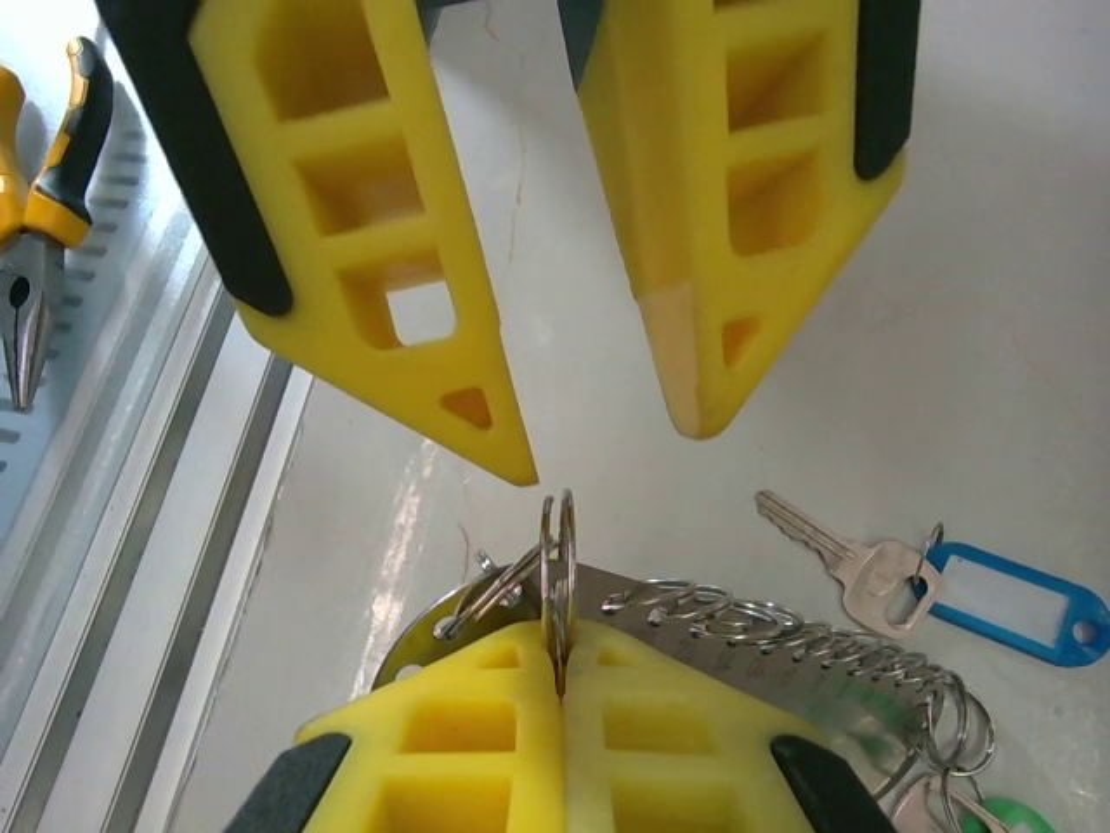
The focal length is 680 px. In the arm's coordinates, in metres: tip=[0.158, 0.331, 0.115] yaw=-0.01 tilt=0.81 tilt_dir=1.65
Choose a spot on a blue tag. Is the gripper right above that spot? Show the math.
Blue tag: pixel (1015, 611)
Going straight down, the gripper lands at: (592, 658)
Gap right in the picture ≈ 0.114 m
Gap up in the picture ≈ 0.012 m
Picture right, in the arm's axes = (cos(yaw), sin(yaw)) = (cos(-0.01), sin(-0.01)) = (1.000, -0.010)
Picture up, in the arm's axes = (-sin(yaw), cos(yaw)) = (0.010, 1.000)
Move = gap right × picture right + gap up × picture up = 0.114 × (1.000, -0.010) + 0.012 × (0.010, 1.000) = (0.114, 0.011) m
New position = tip + move = (0.158, 0.331) + (0.114, 0.011) = (0.272, 0.342) m
Length of the move = √(0.114² + 0.011²) = 0.115 m
Lined up (within 0.02 m)? 0.115 ≥ 0.02, so no
